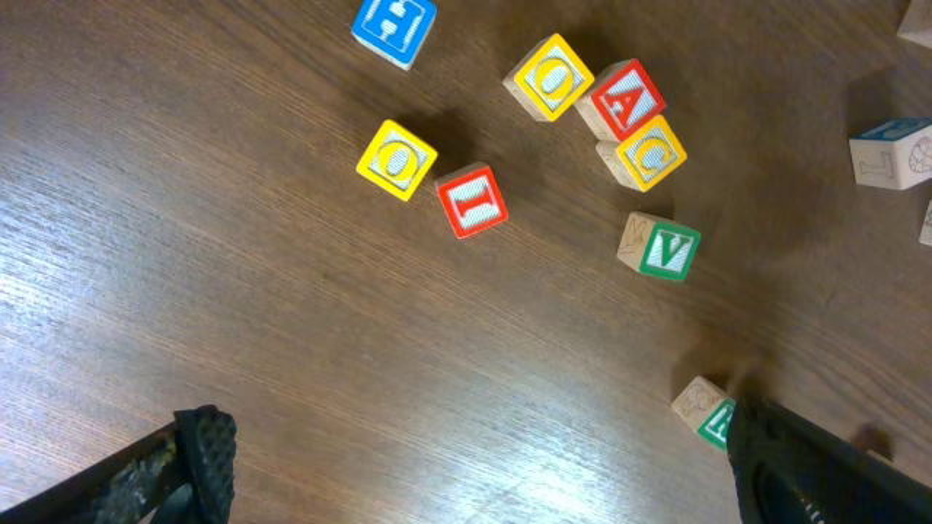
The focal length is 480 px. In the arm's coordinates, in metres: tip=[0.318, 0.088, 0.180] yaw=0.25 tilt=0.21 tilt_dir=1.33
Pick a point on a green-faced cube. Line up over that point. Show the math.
Green-faced cube: pixel (658, 246)
Going straight down, the gripper lands at: (433, 233)
Gap right in the image ≈ 0.124 m
Gap up in the image ≈ -0.003 m
Image right, in the arm's axes = (cos(yaw), sin(yaw)) = (cos(0.25), sin(0.25)) = (0.969, 0.247)
Image up, in the arm's axes = (-sin(yaw), cos(yaw)) = (-0.247, 0.969)
Move = gap right * image right + gap up * image up = 0.124 * (0.969, 0.247) + (-0.003) * (-0.247, 0.969) = (0.121, 0.028) m
Goal = tip + move = (0.318, 0.088) + (0.121, 0.028) = (0.439, 0.116) m
Length of the move = sqrt(0.121^2 + 0.028^2) = 0.124 m
Lined up before moving (within 0.02 m)? 0.124 >= 0.02, so no
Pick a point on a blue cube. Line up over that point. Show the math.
Blue cube: pixel (393, 24)
Going straight down, the gripper lands at: (433, 233)
Gap right in the image ≈ -0.018 m
Gap up in the image ≈ 0.106 m
Image right, in the arm's axes = (cos(yaw), sin(yaw)) = (cos(0.25), sin(0.25)) = (0.969, 0.247)
Image up, in the arm's axes = (-sin(yaw), cos(yaw)) = (-0.247, 0.969)
Move = gap right * image right + gap up * image up = -0.018 * (0.969, 0.247) + 0.106 * (-0.247, 0.969) = (-0.044, 0.098) m
Goal = tip + move = (0.318, 0.088) + (-0.044, 0.098) = (0.274, 0.186) m
Length of the move = sqrt((-0.044)^2 + 0.098^2) = 0.107 m
Lined up before moving (within 0.02 m)? 0.107 >= 0.02, so no
